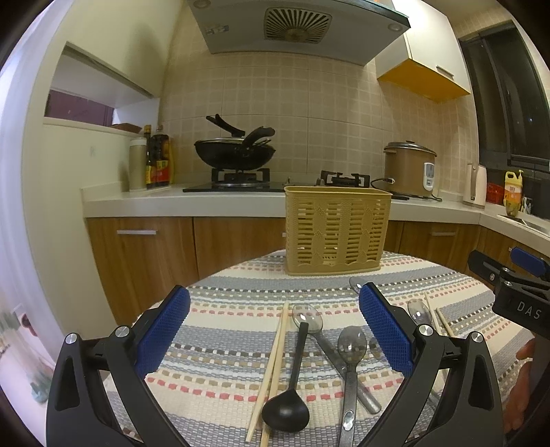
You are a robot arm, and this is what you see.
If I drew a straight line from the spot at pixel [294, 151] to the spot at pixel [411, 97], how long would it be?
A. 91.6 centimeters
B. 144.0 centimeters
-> A.
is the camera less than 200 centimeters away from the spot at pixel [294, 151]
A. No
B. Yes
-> B.
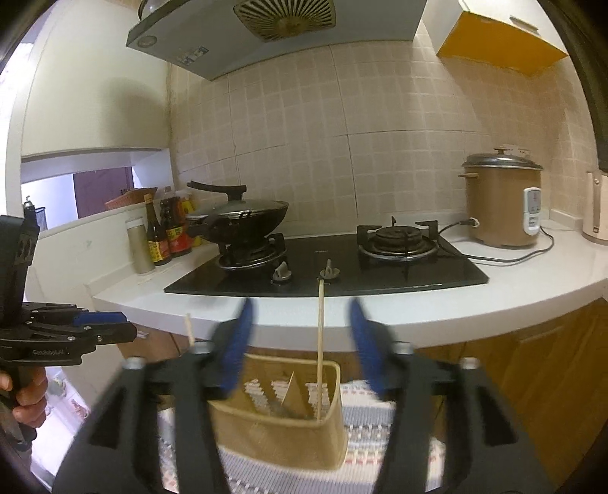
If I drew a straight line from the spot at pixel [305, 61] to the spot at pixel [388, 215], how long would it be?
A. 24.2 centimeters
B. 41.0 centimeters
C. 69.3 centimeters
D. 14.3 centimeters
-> C.
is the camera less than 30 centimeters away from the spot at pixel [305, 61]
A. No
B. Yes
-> A.
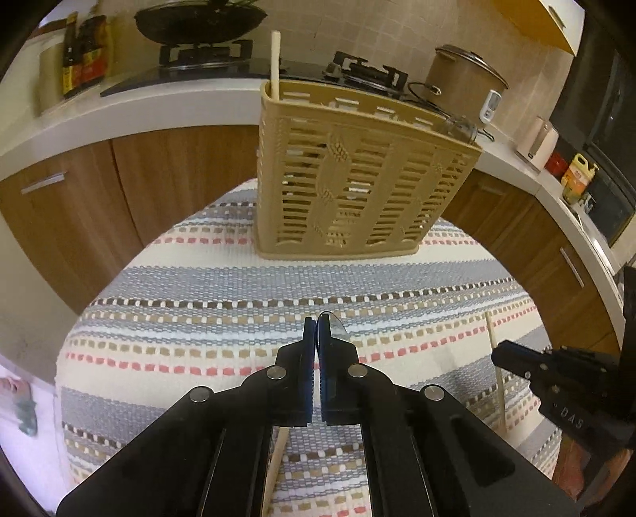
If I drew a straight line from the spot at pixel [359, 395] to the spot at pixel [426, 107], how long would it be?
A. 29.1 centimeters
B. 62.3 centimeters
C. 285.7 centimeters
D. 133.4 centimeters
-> B.
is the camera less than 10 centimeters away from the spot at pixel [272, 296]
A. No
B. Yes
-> A.
